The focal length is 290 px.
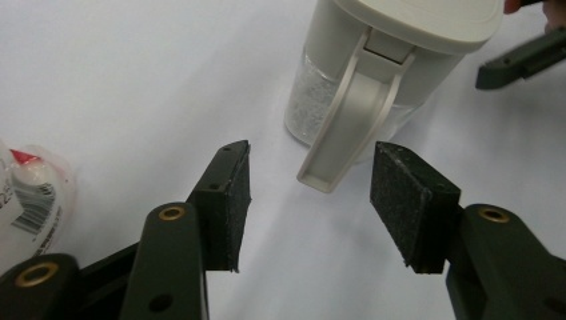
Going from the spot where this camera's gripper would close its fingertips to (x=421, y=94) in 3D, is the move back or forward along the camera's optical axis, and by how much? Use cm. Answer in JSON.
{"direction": "forward", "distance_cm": 1.9}

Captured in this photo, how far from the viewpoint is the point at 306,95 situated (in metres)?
0.168

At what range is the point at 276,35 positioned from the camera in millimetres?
254

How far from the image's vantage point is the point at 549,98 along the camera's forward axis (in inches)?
10.81

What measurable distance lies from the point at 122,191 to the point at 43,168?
42 mm

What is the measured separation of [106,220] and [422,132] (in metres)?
0.227

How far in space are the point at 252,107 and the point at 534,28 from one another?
34.1 cm

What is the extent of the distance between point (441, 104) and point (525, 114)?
0.084 metres

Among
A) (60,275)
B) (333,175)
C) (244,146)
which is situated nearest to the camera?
(60,275)

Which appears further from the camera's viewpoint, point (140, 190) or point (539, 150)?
point (539, 150)

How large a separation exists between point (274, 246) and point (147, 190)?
8.3 cm

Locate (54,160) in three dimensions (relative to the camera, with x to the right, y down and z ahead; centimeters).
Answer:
(-13.3, 0.0, 16.7)

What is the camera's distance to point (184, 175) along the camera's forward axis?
18.1 cm

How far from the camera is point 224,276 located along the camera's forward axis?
15.8 cm

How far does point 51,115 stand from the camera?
0.606 feet

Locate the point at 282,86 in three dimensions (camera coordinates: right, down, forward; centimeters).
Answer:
(-0.1, -5.8, 22.8)

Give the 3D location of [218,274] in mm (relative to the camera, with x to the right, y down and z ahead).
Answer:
(-35, 62, 158)

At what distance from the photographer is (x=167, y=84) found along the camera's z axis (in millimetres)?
210

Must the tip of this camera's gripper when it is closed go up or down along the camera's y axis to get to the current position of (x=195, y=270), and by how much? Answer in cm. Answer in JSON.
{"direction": "down", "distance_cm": 1.9}

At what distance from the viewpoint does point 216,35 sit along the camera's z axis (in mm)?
242

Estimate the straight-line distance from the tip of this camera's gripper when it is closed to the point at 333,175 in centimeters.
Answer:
3.8

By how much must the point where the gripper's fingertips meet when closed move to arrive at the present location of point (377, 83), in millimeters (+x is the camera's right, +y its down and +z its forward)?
(29, -34, 8)

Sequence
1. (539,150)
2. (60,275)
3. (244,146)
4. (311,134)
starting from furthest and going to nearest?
(539,150), (311,134), (244,146), (60,275)

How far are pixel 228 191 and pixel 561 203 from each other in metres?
0.271

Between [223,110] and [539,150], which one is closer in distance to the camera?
[223,110]

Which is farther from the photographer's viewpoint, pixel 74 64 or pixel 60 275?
pixel 74 64

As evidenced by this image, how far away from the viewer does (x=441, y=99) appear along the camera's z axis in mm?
250
